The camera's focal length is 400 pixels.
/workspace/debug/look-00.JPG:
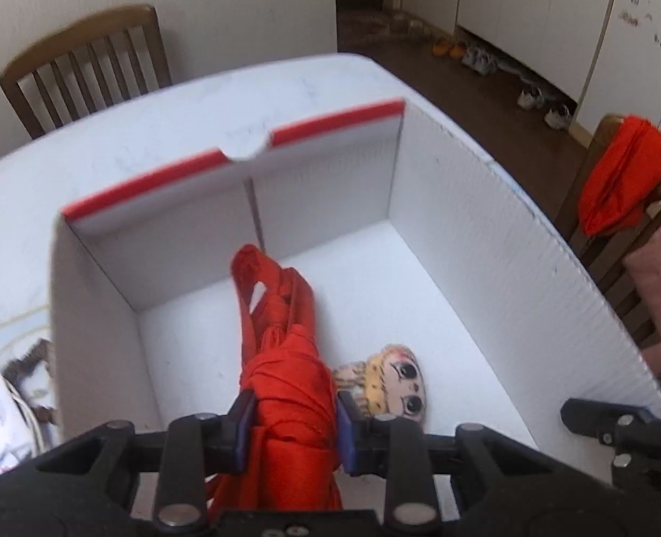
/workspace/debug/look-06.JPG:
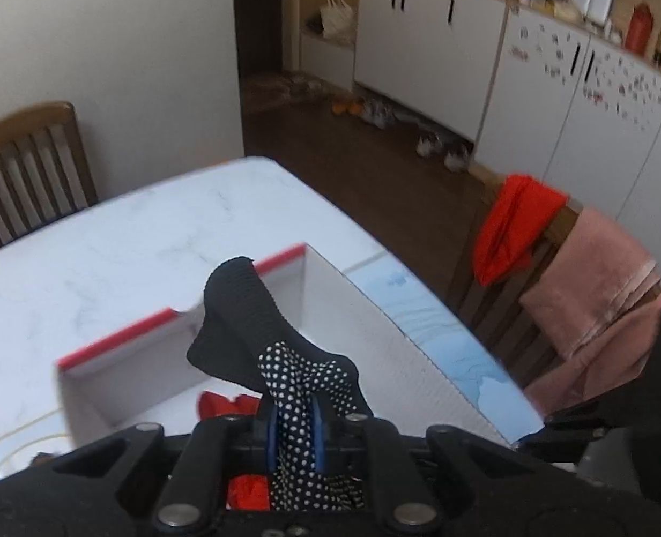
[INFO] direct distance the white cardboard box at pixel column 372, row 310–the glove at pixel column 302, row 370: 5.3 in
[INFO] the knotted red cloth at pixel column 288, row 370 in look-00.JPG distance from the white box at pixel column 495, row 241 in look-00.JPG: 5.0 in
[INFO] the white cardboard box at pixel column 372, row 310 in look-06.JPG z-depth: 10.4 in
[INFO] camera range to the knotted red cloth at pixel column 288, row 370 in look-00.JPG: 5.2 in
